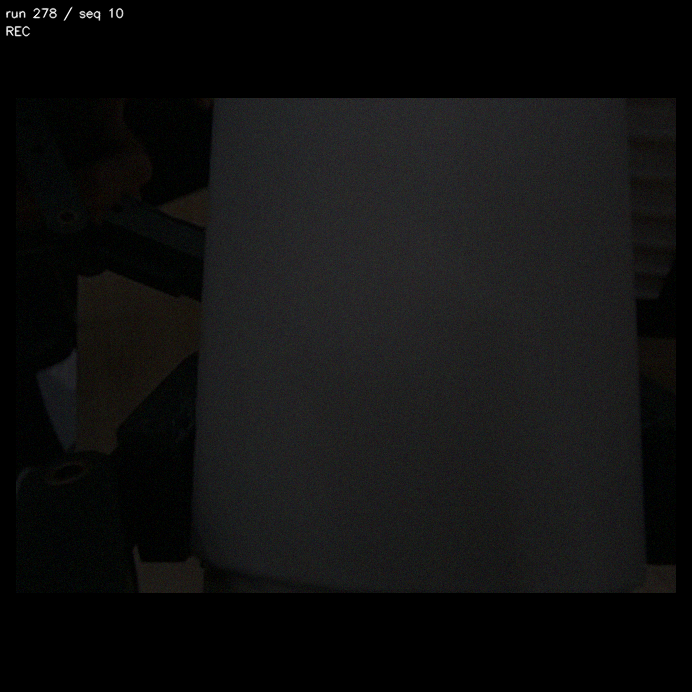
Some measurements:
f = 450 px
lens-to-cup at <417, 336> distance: 54 millimetres
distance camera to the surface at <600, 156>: 59 millimetres
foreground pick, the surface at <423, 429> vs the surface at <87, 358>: the surface at <423, 429>
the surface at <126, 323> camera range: 316 millimetres
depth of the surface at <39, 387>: 327 millimetres
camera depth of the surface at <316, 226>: 57 millimetres
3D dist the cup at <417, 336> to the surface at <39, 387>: 357 millimetres
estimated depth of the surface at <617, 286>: 61 millimetres
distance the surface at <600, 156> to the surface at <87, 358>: 317 millimetres
